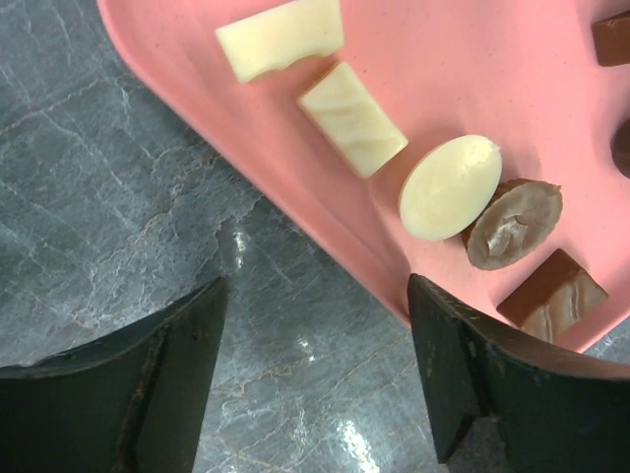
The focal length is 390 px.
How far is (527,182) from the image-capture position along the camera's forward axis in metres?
0.128

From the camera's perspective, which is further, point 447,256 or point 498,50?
point 447,256

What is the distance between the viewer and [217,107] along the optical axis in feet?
0.419

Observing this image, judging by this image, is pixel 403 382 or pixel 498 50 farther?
pixel 403 382

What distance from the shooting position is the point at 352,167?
0.125 meters

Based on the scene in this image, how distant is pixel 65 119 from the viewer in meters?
0.129

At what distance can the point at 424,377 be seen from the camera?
0.127 meters

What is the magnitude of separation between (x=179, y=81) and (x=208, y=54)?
13 mm

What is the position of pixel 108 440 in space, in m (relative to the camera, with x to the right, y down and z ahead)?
(-0.038, 0.036, 0.068)

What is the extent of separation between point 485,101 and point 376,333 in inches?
3.88

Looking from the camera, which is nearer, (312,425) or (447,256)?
(447,256)

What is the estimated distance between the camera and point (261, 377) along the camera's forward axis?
0.542 feet

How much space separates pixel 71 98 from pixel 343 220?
0.332 ft

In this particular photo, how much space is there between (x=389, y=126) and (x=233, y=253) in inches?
2.88

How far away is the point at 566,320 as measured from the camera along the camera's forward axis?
14.7cm

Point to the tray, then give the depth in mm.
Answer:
(492, 80), 134 mm

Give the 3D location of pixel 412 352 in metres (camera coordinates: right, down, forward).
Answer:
(0.040, 0.049, 0.166)

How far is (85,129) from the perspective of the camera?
0.428 feet
